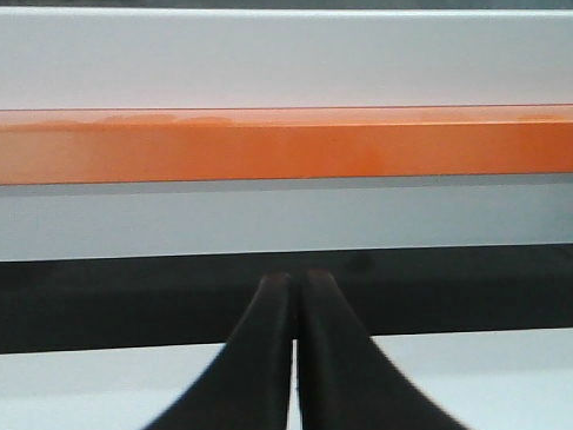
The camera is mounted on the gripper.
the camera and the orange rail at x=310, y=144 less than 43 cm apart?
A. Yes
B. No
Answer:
A.
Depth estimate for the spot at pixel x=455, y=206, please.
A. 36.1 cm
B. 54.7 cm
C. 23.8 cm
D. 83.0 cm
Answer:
C.
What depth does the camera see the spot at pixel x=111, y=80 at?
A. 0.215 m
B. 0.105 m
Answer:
A.
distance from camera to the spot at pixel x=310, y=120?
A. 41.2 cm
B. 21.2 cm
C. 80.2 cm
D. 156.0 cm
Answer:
B.
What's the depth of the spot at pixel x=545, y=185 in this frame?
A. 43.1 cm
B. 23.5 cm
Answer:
B.
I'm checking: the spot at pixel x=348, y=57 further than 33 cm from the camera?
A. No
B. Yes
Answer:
A.
